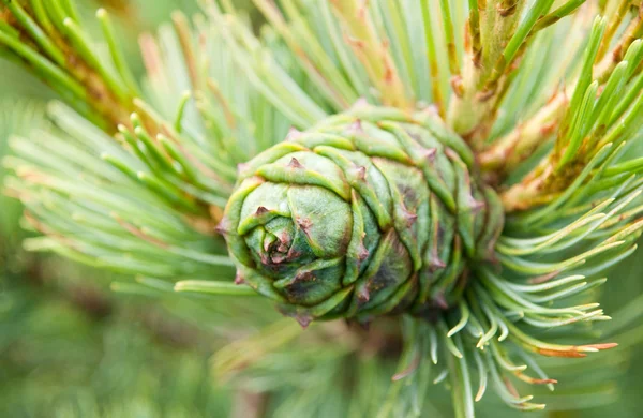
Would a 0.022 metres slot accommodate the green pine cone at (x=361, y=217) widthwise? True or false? false
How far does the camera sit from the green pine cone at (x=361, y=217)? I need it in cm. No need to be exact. 19 centimetres
